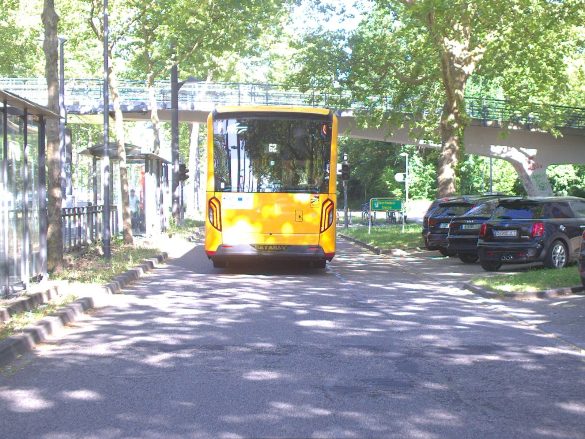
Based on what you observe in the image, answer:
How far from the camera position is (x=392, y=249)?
112ft

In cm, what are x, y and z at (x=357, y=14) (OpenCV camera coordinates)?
(227, -712, 4372)

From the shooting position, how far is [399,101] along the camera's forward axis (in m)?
56.9

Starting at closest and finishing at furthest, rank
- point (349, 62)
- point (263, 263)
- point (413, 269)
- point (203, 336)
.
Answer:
point (203, 336), point (263, 263), point (413, 269), point (349, 62)

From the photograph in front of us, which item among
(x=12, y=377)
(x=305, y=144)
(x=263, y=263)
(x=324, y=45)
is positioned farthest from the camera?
(x=324, y=45)

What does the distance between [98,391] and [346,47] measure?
3630 centimetres

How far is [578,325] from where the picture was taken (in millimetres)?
14987

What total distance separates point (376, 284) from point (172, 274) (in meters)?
4.49

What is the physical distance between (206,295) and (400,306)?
336 centimetres

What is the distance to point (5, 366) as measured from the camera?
1073 cm

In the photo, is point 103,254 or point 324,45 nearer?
point 103,254

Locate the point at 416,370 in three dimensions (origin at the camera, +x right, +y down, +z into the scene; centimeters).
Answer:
(112, 135, 1127)

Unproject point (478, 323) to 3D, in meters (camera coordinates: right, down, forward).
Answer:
(2.32, 1.29, 15.59)

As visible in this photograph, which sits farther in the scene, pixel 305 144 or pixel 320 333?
pixel 305 144

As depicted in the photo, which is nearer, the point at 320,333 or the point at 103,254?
the point at 320,333

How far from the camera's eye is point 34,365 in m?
11.3

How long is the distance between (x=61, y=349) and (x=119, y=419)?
395cm

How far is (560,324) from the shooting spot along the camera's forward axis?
1516 centimetres

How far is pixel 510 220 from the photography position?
24.3 meters

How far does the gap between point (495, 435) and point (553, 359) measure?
4.10m

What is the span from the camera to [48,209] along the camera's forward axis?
57.2 feet

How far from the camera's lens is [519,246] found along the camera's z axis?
24.0 m

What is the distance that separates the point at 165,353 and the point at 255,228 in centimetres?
1130
